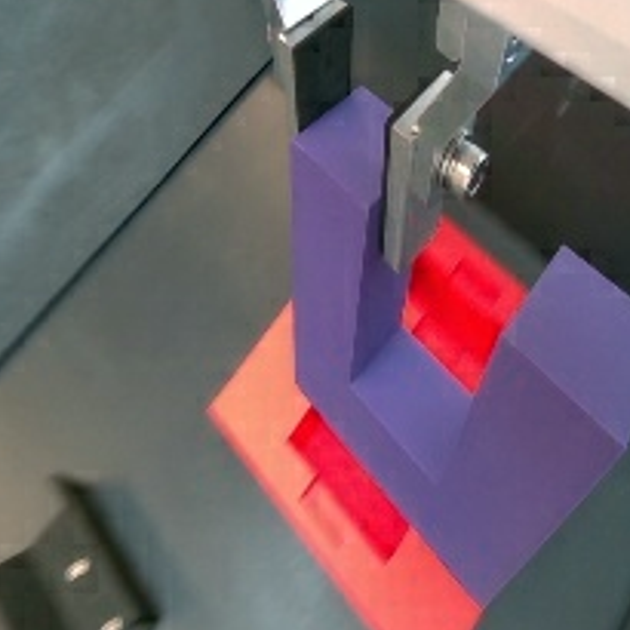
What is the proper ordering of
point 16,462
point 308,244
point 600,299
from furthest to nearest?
point 16,462 > point 308,244 > point 600,299

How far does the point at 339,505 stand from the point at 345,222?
274mm

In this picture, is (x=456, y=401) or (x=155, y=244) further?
(x=155, y=244)

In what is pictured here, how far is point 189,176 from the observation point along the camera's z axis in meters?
0.55

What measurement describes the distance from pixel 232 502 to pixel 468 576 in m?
0.30

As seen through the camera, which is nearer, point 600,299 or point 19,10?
point 600,299

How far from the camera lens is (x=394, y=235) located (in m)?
0.13

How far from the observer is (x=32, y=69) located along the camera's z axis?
484 millimetres

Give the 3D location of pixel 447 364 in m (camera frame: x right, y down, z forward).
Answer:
(0.110, 0.031, 0.394)

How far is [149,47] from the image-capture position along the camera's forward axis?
52.5 centimetres

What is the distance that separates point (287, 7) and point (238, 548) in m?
0.37

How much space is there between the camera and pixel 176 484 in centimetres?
44.3

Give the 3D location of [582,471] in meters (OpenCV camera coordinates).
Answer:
(0.060, 0.027, 0.106)

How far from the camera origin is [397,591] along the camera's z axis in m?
0.34

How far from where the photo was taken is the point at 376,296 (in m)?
0.15

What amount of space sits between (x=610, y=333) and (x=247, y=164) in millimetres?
475

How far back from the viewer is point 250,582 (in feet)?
1.34

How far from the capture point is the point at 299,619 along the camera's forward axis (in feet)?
1.29

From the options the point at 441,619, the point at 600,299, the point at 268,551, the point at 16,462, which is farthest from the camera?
the point at 16,462

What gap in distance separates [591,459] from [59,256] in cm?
52.8

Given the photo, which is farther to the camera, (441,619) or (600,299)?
(441,619)

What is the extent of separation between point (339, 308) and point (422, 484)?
0.177ft

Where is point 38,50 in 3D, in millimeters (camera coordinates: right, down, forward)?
(-278, -200, 485)
